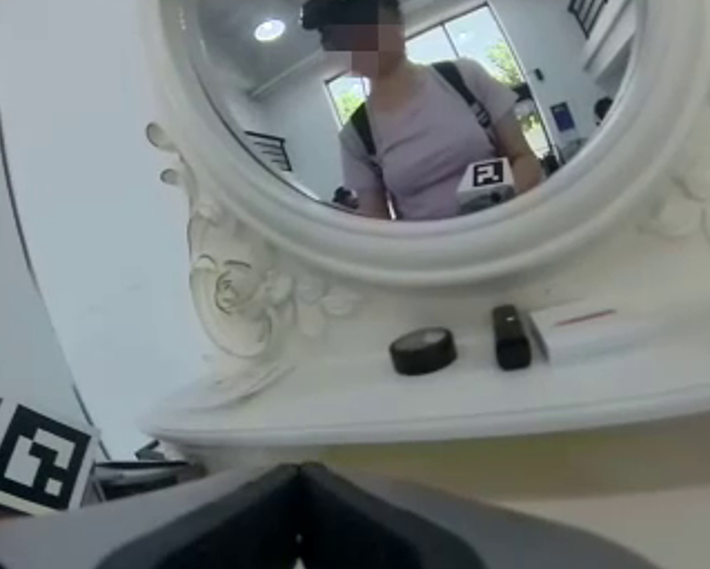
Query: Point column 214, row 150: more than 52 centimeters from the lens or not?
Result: No
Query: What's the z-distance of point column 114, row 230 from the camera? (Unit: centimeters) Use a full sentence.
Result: From where the picture was taken, point column 114, row 230 is about 51.3 centimeters away.
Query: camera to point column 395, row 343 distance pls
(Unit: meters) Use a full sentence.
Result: The depth of point column 395, row 343 is 0.261 meters.
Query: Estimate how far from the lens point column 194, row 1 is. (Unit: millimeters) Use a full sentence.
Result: From the viewpoint of this photo, point column 194, row 1 is 308 millimeters away.
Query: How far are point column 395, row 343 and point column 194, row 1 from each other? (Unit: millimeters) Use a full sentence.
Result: The real-world distance between point column 395, row 343 and point column 194, row 1 is approximately 452 millimeters.
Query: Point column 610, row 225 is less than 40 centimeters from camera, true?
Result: Yes
